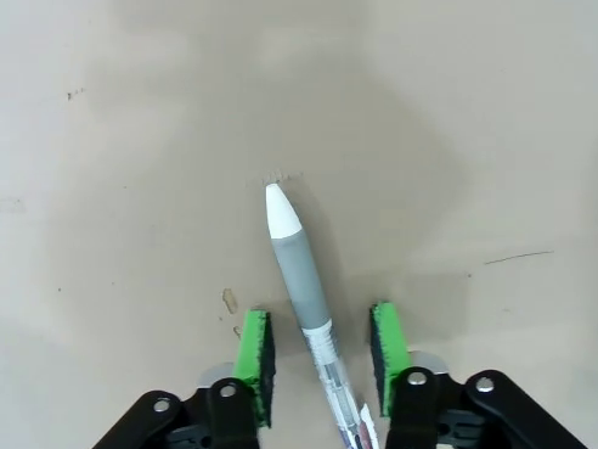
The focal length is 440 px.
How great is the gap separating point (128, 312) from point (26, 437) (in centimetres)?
13.3

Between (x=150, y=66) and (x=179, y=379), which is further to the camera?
(x=179, y=379)

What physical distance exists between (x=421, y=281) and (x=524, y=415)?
70 mm

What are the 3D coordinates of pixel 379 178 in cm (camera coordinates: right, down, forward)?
(2.6, -1.5, 13.9)

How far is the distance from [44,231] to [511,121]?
0.173 meters

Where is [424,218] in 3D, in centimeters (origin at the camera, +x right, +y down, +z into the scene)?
(4.2, -0.2, 14.3)

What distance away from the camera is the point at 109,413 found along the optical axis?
18.3 cm

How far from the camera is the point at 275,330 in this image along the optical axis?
0.527 ft

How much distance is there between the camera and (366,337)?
0.161m

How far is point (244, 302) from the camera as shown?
0.157 m

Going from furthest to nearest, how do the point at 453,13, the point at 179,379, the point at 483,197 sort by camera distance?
the point at 179,379, the point at 483,197, the point at 453,13

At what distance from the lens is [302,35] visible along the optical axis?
124 mm

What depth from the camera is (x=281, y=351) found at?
0.164 m

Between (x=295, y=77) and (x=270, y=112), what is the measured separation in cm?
1.3

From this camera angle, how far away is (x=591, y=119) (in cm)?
12.8

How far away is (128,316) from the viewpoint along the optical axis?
0.162m

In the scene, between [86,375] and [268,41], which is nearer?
[268,41]

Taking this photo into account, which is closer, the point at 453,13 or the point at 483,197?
the point at 453,13

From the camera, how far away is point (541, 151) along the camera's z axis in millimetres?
133

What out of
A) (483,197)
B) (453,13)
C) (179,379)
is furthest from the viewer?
(179,379)

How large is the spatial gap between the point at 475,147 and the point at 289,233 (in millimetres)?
66

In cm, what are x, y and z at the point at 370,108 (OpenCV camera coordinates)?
(2.2, -3.5, 13.1)

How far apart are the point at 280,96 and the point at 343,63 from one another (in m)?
0.022
